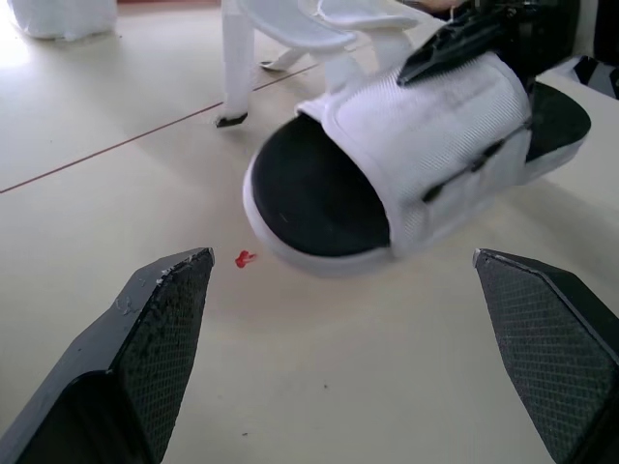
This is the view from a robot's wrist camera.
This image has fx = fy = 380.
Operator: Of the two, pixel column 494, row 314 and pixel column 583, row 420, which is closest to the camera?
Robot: pixel column 583, row 420
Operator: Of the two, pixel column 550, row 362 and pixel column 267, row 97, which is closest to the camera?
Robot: pixel column 550, row 362
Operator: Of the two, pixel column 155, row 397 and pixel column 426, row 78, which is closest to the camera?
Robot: pixel column 155, row 397
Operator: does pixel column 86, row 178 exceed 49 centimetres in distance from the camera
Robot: nope
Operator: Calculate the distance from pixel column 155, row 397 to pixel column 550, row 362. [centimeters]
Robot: 7.2 centimetres
